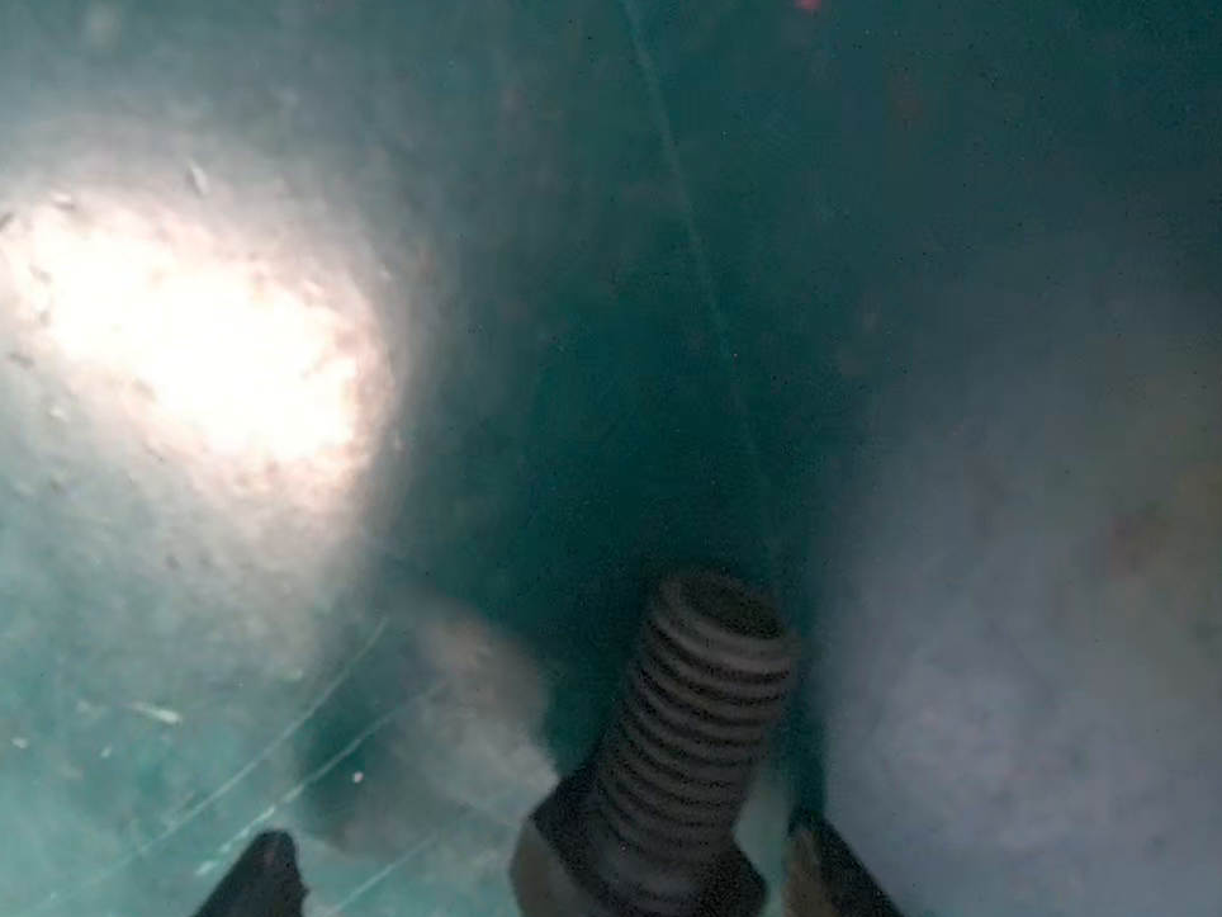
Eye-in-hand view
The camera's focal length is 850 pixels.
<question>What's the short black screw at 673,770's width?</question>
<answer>1.3 centimeters</answer>
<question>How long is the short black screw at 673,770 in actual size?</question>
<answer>2.9 centimeters</answer>
